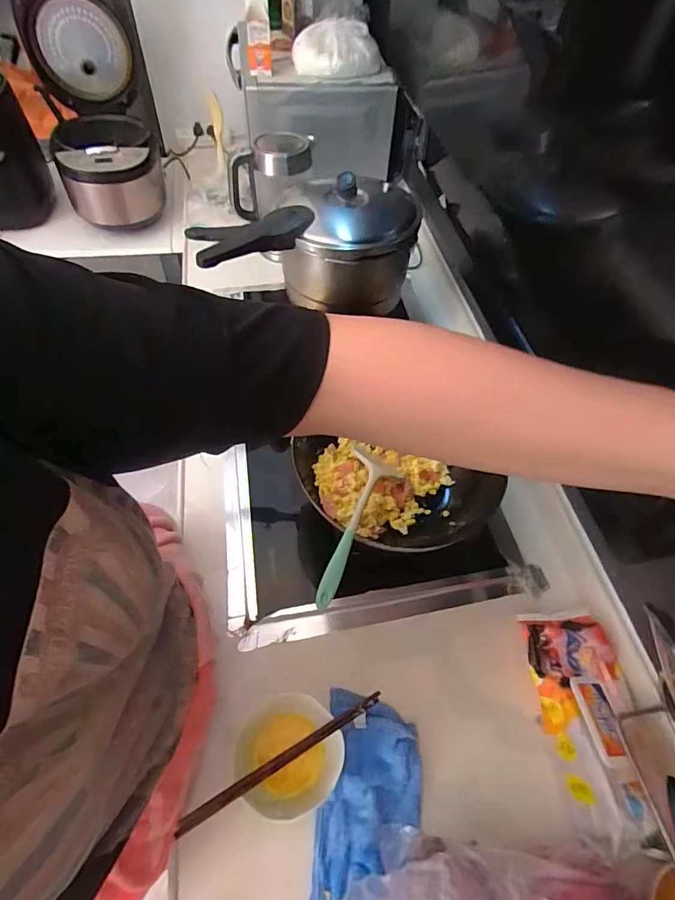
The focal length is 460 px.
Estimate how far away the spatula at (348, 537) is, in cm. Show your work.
Endpoints: (359, 443), (322, 610)
Real size ≈ 22.1 cm
Size in pixels = √((359 − 322)² + (610 − 443)²) = 171 px
Distance = focal length × real size / size in pixels = 460 × 22.1 / 171 = 59.5 cm
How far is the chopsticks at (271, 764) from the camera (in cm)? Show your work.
Endpoints: (176, 831), (379, 697)
Real size ≈ 27.2 cm
Size in pixels = √((379 − 176)² + (831 − 697)²) = 243 px
Distance = focal length × real size / size in pixels = 460 × 27.2 / 243 = 51.5 cm
